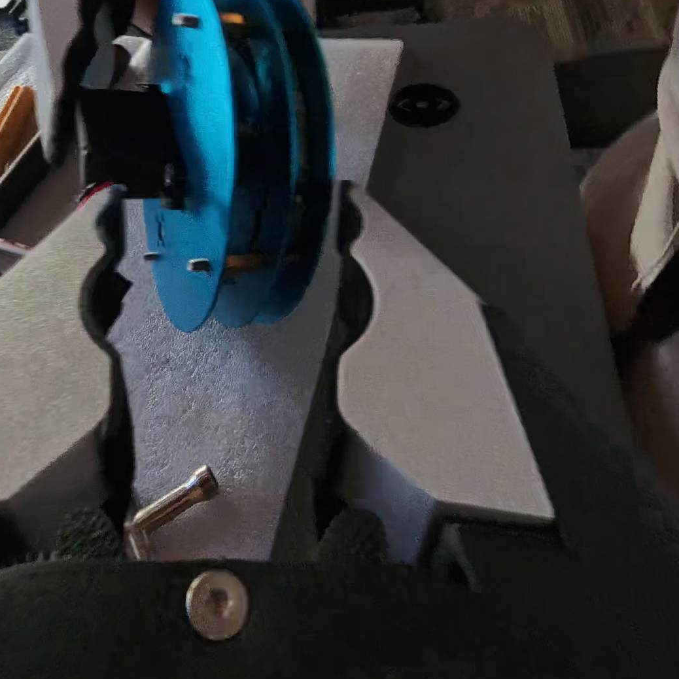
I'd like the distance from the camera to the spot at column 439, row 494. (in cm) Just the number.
7.1

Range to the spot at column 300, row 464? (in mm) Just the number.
193

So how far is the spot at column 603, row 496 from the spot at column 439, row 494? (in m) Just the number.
0.019

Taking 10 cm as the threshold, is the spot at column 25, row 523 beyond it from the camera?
No.

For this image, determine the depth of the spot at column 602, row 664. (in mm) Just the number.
62

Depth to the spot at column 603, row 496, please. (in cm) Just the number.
7.5

